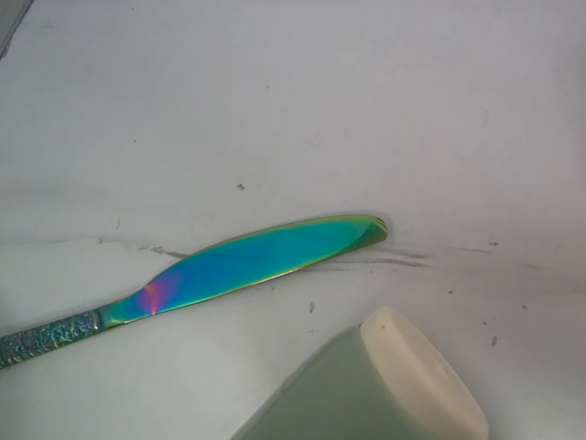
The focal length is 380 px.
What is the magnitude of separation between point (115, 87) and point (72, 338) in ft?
0.323

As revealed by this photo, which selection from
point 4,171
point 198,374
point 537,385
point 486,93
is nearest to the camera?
point 537,385

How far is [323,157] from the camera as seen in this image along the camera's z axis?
15.8 cm

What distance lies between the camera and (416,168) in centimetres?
14.4

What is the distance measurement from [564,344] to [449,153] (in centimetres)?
7.9

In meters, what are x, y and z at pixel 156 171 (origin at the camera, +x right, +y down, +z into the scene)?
(-0.053, -0.018, 0.182)

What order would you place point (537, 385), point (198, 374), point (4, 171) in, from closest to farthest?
point (537, 385) → point (198, 374) → point (4, 171)

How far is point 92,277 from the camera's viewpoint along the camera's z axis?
18.5 centimetres

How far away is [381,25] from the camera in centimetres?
15.7

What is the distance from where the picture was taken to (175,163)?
180 millimetres

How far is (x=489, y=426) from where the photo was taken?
0.122 m

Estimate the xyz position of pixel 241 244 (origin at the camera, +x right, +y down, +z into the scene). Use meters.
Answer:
(-0.018, 0.010, 0.160)

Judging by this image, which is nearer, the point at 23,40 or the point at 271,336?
the point at 271,336

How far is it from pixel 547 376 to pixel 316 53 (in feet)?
0.483

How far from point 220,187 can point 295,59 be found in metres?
0.057

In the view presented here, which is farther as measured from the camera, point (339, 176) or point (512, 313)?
point (339, 176)

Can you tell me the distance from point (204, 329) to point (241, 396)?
29mm

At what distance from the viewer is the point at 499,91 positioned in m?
0.137

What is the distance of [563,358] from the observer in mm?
116

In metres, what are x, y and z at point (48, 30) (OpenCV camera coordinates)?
(-0.100, -0.075, 0.210)

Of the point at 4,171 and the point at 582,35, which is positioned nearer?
the point at 582,35

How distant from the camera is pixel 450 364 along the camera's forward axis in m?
0.130

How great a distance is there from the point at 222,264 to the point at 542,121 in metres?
0.133
